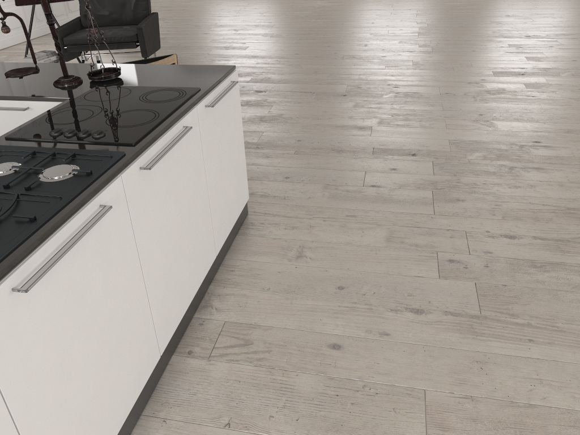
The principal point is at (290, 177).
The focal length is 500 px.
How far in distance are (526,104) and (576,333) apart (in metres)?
2.87

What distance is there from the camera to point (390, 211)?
2.92 metres

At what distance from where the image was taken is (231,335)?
2.10m

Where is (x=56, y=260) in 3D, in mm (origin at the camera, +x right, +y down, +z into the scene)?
(-558, 199, 1195)

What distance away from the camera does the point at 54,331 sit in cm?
126

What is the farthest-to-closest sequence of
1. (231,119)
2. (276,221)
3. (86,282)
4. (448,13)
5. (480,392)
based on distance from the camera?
1. (448,13)
2. (276,221)
3. (231,119)
4. (480,392)
5. (86,282)

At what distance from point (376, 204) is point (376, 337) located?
1.08 m

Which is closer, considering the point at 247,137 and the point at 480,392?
the point at 480,392

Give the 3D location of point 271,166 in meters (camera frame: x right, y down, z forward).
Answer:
(-0.13, -0.08, 3.53)

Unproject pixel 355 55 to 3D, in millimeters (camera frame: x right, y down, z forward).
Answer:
(817, -1526, 6253)

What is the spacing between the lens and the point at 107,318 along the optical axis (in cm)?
150

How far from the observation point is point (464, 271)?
7.91 feet

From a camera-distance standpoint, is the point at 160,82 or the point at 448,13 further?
the point at 448,13

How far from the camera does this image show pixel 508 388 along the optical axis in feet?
5.94

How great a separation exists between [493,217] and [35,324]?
2.40 metres

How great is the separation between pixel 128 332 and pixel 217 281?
0.81 metres

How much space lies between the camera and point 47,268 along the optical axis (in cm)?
117

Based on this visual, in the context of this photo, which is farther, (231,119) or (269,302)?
(231,119)

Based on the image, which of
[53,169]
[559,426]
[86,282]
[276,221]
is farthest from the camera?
[276,221]

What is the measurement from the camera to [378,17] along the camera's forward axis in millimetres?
8477

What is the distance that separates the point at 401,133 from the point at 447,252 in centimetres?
158

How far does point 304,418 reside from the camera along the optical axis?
5.69ft

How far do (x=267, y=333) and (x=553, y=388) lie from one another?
109cm
